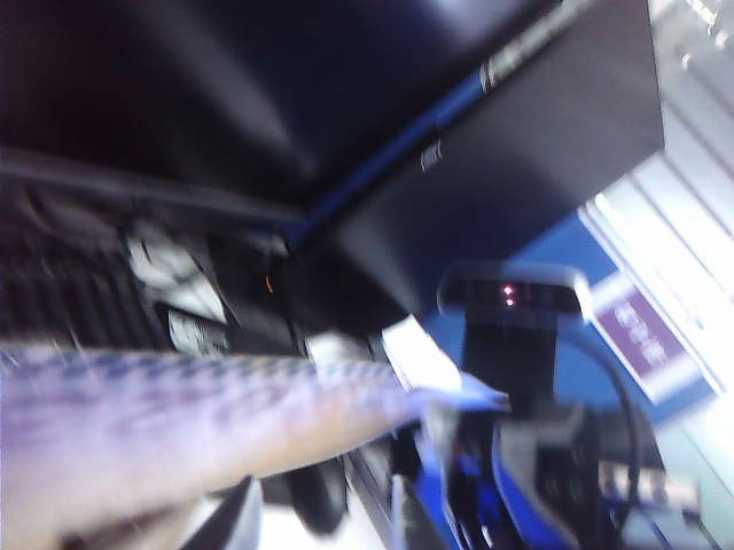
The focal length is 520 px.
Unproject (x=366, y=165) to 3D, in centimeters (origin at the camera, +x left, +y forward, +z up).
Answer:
(1.1, 56.8, 12.1)

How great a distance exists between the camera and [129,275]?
413 millimetres

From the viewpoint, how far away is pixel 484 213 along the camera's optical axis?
0.707 meters

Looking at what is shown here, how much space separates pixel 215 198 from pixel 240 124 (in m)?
0.084

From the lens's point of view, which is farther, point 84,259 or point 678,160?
point 678,160

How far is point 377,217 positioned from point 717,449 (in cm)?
67.2

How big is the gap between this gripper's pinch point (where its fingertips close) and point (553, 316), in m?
0.182

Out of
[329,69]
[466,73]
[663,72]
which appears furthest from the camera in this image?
[663,72]

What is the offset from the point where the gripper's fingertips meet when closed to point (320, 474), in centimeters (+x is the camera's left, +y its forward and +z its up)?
(4.7, 43.1, -16.2)

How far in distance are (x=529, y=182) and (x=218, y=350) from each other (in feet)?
1.468

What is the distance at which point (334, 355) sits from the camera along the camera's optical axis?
759mm

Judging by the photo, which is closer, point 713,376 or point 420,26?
point 420,26

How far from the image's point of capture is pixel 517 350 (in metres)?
0.258

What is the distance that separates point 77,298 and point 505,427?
1.015 ft

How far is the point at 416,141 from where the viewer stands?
22.29 inches

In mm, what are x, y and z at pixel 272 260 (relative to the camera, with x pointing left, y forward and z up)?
(123, 613, 19)

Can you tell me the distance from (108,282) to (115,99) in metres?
0.173

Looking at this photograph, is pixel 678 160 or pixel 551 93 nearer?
pixel 551 93

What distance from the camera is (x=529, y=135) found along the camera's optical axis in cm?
61.6

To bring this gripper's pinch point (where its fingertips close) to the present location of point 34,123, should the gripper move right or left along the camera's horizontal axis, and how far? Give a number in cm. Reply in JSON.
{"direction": "left", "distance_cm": 14.8}

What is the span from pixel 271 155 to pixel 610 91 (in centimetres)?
43.0

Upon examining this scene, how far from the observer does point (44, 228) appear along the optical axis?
371mm

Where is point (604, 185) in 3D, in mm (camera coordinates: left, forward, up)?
(-348, 797, 139)

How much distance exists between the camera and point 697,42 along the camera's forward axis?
0.862m

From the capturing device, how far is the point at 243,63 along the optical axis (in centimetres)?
30.9

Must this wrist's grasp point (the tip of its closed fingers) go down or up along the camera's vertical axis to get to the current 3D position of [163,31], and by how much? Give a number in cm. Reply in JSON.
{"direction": "up", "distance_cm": 15.5}

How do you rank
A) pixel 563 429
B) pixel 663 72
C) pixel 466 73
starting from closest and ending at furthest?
pixel 563 429, pixel 466 73, pixel 663 72
